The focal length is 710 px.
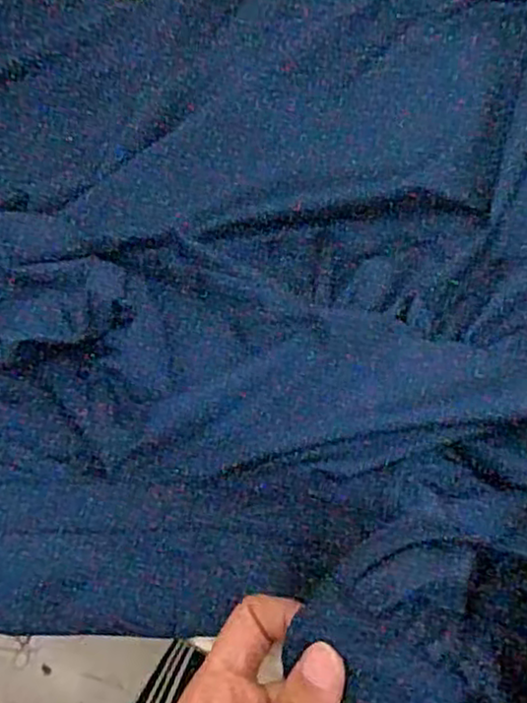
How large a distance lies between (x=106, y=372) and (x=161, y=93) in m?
0.201

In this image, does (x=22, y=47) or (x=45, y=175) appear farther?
(x=22, y=47)

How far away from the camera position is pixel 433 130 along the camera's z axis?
17.78 inches

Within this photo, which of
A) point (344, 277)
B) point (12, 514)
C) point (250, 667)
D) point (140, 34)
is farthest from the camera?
point (140, 34)

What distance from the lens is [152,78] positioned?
1.586 feet

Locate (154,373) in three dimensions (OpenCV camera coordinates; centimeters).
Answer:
(-6.3, 1.2, 40.6)

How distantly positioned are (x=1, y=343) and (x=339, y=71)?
0.281 metres

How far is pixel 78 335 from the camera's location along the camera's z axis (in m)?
0.413

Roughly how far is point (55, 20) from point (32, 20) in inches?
0.75

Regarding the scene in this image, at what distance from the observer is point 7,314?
0.414 metres

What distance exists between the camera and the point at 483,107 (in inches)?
17.51

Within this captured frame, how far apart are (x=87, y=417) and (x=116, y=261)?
0.097m

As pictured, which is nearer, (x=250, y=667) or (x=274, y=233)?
(x=250, y=667)

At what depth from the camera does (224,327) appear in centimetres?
41.6

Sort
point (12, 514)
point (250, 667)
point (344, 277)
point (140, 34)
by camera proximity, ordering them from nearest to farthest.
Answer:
1. point (250, 667)
2. point (12, 514)
3. point (344, 277)
4. point (140, 34)

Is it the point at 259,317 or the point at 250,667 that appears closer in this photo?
the point at 250,667

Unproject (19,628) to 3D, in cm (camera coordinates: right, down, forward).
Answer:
(-12.9, 14.7, 37.9)

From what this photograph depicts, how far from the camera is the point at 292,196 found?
1.501ft

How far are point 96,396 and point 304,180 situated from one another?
0.192 metres

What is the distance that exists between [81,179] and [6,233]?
0.191 feet

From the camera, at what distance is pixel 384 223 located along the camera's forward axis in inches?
17.49

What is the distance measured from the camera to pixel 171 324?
418mm

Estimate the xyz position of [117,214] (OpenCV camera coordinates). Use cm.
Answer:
(-9.1, -8.6, 44.0)
